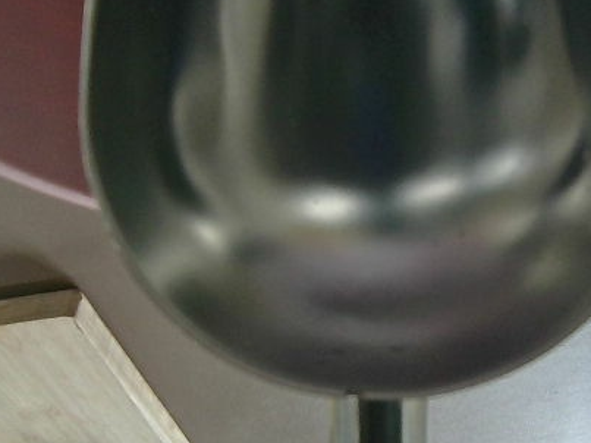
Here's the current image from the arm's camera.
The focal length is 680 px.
**Question:** How much distance separates the camera from the surface at <242, 153> in millimeters? No need to be exact. Number only.
**Answer:** 123

**Question:** Are the camera and the surface at <433, 157> less than 200 millimetres apart? Write 1 for yes and 0 for no.
**Answer:** 1

**Question:** Find the distance between the surface at <496, 134> and the camera. (Unit: millimeters) No need to be exact. Number only.
**Answer:** 123

**Question:** Estimate depth: the surface at <387, 8>. (Unit: millimeters) No need to be exact. Number only.
**Answer:** 115

**Question:** Checking: how far is the surface at <421, 374> from my camera right now in millimeters? No need to be exact. Number only.
**Answer:** 129

**Question:** Depth to the surface at <329, 239>, please. (Unit: millimeters) No need to be exact. Number only.
**Answer:** 123

**Question:** I need the actual distance from the surface at <329, 239> to the surface at <242, 153>, not the on-screen one. (Unit: millimeters) No need to be exact. Number only.
**Answer:** 22

**Question:** For this image, determine the depth of the surface at <528, 94>. (Unit: millimeters) No need to be exact. Number only.
**Answer:** 124

